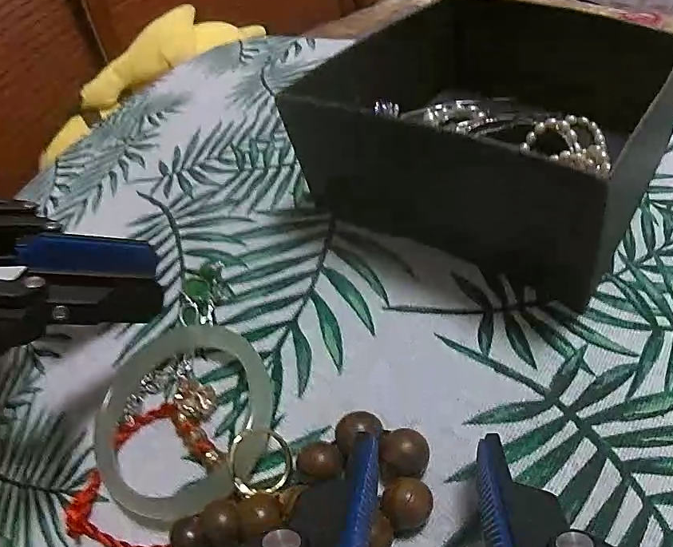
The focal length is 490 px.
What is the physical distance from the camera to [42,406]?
188 millimetres

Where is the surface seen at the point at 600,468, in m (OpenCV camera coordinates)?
(0.071, 0.053, 0.113)

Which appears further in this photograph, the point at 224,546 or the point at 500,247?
the point at 500,247

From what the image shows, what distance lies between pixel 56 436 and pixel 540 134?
0.24 meters

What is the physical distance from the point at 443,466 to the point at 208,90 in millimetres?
328

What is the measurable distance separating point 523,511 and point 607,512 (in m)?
0.05

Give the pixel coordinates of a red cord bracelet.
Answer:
(82,513)

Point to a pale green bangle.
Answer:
[184,422]

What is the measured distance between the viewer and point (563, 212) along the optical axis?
0.12 meters

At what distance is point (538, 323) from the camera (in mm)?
149

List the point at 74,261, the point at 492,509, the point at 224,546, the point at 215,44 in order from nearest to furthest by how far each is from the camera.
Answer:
the point at 492,509, the point at 224,546, the point at 74,261, the point at 215,44

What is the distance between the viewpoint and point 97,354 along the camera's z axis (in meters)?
0.20

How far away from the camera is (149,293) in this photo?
169 millimetres

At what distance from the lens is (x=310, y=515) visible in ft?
0.29

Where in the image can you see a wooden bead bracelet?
(392,477)

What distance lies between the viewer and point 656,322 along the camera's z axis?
5.37 inches

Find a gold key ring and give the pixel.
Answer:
[257,456]

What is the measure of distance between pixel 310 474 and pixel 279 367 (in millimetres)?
47

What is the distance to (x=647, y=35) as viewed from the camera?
167 mm

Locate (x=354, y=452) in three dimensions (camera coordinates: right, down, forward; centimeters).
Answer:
(0.4, 4.2, 11.0)

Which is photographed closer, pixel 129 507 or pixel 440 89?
pixel 129 507
